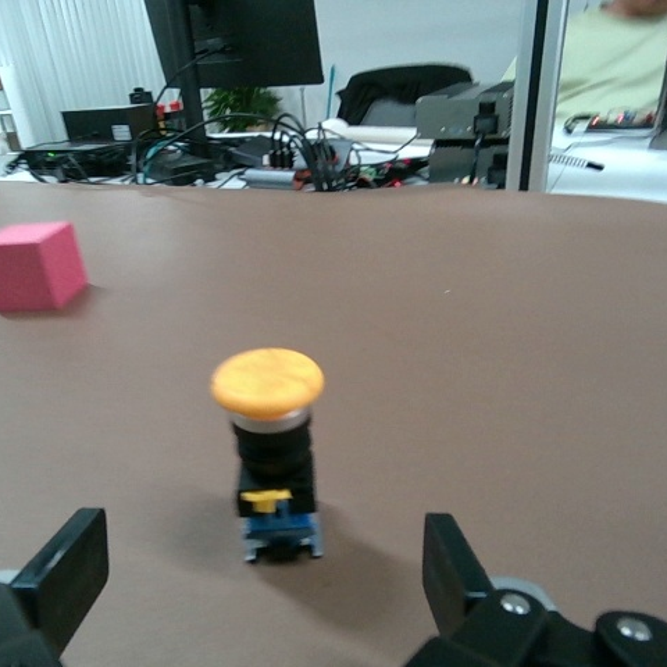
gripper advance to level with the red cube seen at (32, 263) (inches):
11
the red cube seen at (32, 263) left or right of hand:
left
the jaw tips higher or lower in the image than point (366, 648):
higher
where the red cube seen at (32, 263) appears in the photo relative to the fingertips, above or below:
above
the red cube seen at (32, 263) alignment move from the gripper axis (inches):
left 8; up 4
